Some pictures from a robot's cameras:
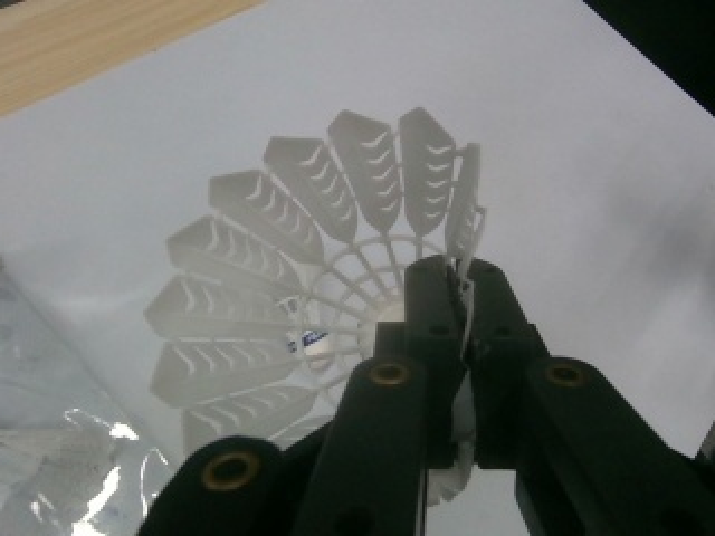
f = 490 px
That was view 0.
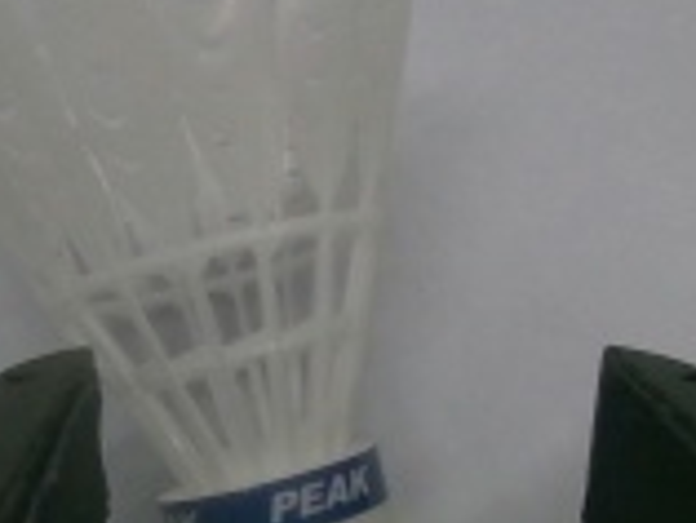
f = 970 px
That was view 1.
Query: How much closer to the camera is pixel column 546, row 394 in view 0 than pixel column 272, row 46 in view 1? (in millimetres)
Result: 26 millimeters.
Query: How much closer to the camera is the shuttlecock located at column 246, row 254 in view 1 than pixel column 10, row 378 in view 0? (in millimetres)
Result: 186 millimeters.
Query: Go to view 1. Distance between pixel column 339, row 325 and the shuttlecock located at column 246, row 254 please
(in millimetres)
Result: About 13 millimeters.
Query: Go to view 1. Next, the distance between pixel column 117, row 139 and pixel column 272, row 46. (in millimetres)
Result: About 17 millimeters.
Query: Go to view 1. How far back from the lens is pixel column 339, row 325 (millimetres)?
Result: About 104 millimeters.
